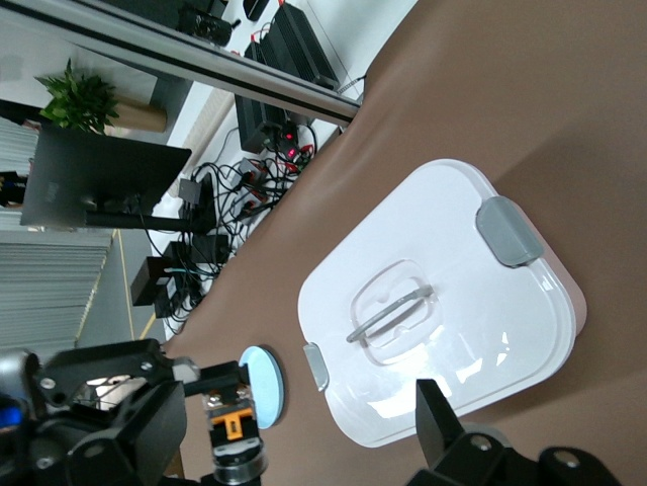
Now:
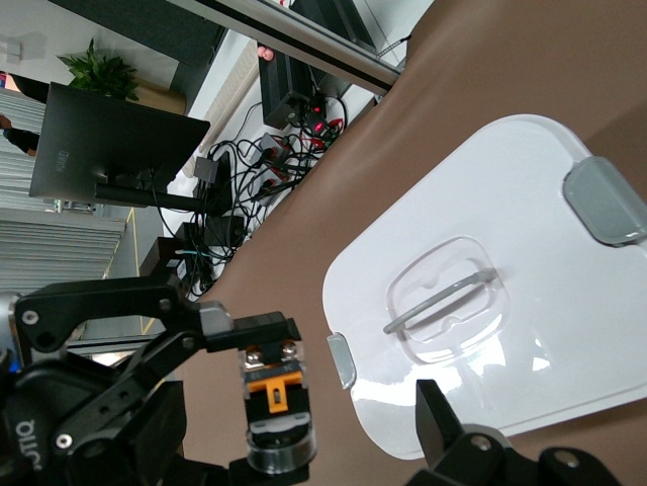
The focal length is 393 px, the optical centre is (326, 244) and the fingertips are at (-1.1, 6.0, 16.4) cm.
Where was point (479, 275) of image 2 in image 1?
[417, 292]
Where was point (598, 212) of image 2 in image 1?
[500, 240]
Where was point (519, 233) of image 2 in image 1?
[447, 256]
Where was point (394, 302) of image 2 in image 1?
[357, 314]
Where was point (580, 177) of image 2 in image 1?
[487, 213]
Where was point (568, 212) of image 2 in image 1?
[480, 240]
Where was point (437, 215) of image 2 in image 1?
[386, 241]
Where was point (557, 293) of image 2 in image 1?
[476, 304]
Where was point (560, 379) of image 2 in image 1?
[481, 372]
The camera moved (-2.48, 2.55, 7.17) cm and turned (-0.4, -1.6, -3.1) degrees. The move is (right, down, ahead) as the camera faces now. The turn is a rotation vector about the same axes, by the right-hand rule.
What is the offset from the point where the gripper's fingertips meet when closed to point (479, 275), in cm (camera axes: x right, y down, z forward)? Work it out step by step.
Match in image 1: (417, 292)
Lens distortion: small
With the camera's turn undone = (417, 292) rotated by (0.4, 1.6, 3.1) degrees = (426, 295)
Disparity in x = 426 - 479 = -53 px
Pixels from centre = 426 - 326 = 100 px
Depth = (focal length * move right - pixels from centre * move ahead) / disparity = (393 * (-2.48) - 100 * 7.17) / (-53) = (-974.64 - 717) / (-53) = -1691.64 / (-53) = 31.9 cm
Right of the camera ~ 12.6 cm
Down from the camera ~ 2.6 cm
From the fingertips = (right, down, depth) - fingertips = (12.6, 2.6, 31.9) - (-1.1, 6.0, 16.4) = (13.7, -3.4, 15.5) cm
Would closing now pinch that exact spot? no
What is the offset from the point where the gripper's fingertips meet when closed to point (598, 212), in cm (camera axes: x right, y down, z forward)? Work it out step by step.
Match in image 1: (500, 240)
Lens distortion: small
With the camera's turn undone = (500, 240) rotated by (0.4, 1.6, 3.1) degrees = (513, 247)
Disparity in x = 513 - 598 = -85 px
Pixels from centre = 513 - 326 = 187 px
Depth = (focal length * move right - pixels from centre * move ahead) / disparity = (393 * (-2.48) - 187 * 7.17) / (-85) = (-974.64 - 1340.79) / (-85) = -2315.43 / (-85) = 27.2 cm
Right of the camera ~ 19.1 cm
Down from the camera ~ -2.3 cm
From the fingertips = (right, down, depth) - fingertips = (19.1, -2.3, 27.2) - (-1.1, 6.0, 16.4) = (20.2, -8.3, 10.8) cm
Would closing now pinch that exact spot? no
